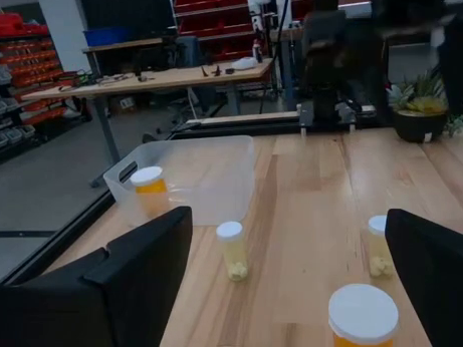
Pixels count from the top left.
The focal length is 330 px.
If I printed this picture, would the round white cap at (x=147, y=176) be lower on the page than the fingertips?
No.

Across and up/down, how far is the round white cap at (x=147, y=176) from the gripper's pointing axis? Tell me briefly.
You'd move 7 inches to the left and 4 inches down.

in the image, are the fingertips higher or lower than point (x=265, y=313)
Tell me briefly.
The fingertips are higher in the image.

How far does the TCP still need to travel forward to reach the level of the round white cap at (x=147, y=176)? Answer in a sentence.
For the fingertips to be even with the round white cap at (x=147, y=176), the arm must advance 13 inches.

